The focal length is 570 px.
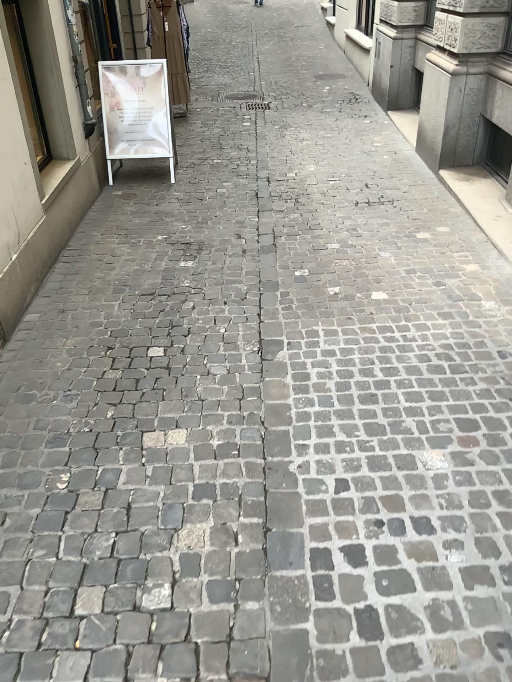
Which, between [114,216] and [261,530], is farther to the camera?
[114,216]

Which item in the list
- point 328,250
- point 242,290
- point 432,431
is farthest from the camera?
point 328,250

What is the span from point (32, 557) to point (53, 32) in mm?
3957

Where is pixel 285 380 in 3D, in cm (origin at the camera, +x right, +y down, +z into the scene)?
(15, 23, 275)

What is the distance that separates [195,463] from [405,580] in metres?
0.90

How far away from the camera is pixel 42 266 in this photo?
151 inches

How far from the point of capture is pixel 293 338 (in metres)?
3.08

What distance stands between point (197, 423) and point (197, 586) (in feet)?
2.65

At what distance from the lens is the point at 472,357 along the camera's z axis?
283 centimetres

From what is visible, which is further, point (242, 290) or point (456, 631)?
point (242, 290)

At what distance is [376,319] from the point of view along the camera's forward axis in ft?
10.6

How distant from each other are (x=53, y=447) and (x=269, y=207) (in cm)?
316

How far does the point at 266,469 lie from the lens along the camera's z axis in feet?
7.38

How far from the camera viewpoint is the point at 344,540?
1.93 meters

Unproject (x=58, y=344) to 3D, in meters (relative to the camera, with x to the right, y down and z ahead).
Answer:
(-1.07, 0.05, 3.08)

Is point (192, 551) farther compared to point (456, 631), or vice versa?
point (192, 551)

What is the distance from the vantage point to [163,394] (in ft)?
8.81

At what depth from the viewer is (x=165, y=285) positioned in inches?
145

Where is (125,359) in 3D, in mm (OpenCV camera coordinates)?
(-672, 135, 2945)

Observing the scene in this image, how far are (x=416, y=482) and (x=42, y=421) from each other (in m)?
1.60

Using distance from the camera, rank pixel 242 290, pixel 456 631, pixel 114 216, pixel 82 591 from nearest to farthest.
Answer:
1. pixel 456 631
2. pixel 82 591
3. pixel 242 290
4. pixel 114 216

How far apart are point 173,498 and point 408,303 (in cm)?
191

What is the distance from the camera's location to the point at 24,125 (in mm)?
3779
